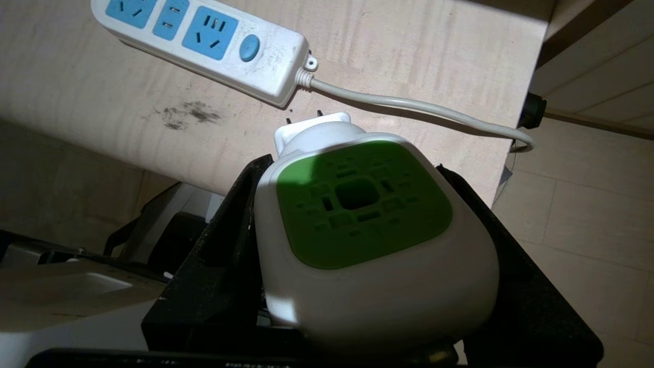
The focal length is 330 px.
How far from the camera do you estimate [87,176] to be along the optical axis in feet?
3.84

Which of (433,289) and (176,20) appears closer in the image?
(433,289)

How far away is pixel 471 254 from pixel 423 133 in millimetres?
209

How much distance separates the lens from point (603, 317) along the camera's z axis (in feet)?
3.37

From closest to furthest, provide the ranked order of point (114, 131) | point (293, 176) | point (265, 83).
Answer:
point (293, 176)
point (265, 83)
point (114, 131)

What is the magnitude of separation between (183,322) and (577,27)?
0.979ft

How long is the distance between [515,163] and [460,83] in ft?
3.14

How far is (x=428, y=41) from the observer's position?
0.874 ft

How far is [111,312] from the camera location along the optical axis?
1.100 feet

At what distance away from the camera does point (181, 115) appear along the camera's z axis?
278 millimetres

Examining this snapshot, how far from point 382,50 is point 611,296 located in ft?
4.00

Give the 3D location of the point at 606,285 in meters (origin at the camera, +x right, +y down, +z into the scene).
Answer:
(0.872, 0.310, 1.029)

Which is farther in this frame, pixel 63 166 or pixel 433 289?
pixel 63 166

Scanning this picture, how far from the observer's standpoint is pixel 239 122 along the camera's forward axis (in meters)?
0.27

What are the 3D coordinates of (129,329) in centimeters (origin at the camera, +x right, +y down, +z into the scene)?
(-21.6, 15.6, 35.8)

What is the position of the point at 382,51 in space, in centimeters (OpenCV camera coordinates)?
(4.4, -10.9, 26.8)

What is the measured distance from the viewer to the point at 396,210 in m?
0.08

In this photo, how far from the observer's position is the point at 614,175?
3.420ft

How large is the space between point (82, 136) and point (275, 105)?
0.18m

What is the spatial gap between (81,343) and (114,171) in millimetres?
1035

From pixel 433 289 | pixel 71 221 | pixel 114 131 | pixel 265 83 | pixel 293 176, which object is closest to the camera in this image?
pixel 433 289

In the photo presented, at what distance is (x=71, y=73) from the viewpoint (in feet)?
0.97

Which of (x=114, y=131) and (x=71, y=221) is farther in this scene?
(x=71, y=221)
